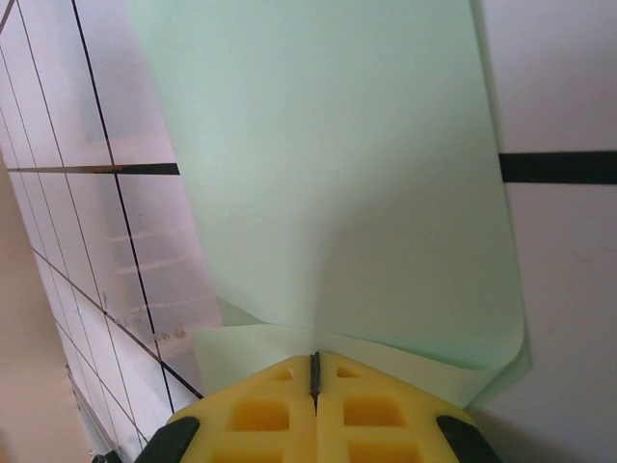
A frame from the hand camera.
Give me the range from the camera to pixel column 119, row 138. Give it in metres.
0.157 m.
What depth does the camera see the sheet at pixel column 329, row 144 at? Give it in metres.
0.074 m.
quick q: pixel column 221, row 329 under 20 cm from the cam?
Yes.
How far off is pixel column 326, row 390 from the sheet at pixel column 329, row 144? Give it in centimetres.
4.7 cm.
